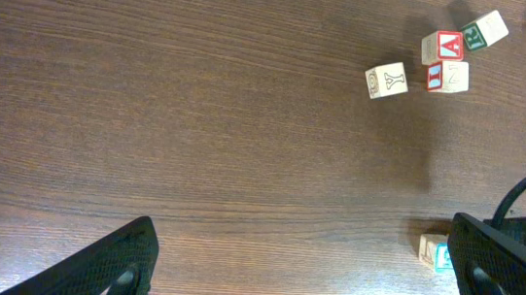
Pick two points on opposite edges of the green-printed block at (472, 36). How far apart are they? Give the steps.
Physical span ~ 2.9 cm
Opposite edges: (467, 25), (478, 48)
Span in the image = sqrt((478 - 467)**2 + (48 - 25)**2) = 25 px
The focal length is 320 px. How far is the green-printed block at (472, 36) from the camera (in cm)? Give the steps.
Distance from the camera = focal length * physical span / span in the image = 320 * 2.9 / 25 = 37.1 cm
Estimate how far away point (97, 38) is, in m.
0.296
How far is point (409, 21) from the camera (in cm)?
35.4
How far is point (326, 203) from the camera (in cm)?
33.2
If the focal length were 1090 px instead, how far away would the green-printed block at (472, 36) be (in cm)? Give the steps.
Distance from the camera = focal length * physical span / span in the image = 1090 * 2.9 / 25 = 126.4 cm
